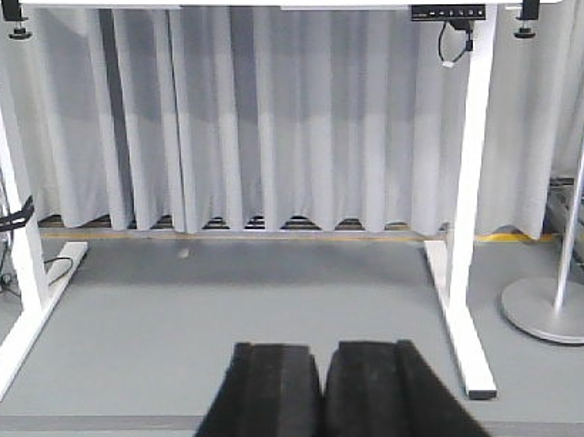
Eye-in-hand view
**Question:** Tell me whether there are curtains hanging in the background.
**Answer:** Yes, pale grey curtains hang across the background.

**Question:** Quick check: how far is point [486, 49] from the point at pixel [559, 309]? Roughly is fine. Reply in plain English.
**Answer:** The 3D distance between point [486, 49] and the point at pixel [559, 309] comes to 0.7 m.

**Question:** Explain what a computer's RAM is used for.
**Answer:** RAM temporarily holds the data and programs a computer is currently using so they can be accessed quickly.

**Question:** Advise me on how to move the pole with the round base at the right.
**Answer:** Grip the pole firmly and keep it upright while supporting its round base so it doesn't tip.

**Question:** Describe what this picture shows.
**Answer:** A white-framed table with black clamp-like fittings stands on a grey floor in front of long pale grey curtains, with dark gripper fingers at the bottom of the view.

**Question:** Could you check which is nearer to the camera, point [67, 365] or point [419, 32]? Reply in plain English.
**Answer:** Out of point [67, 365] and point [419, 32], closest to the camera is point [67, 365].

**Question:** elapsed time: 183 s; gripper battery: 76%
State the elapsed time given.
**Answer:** 183 seconds

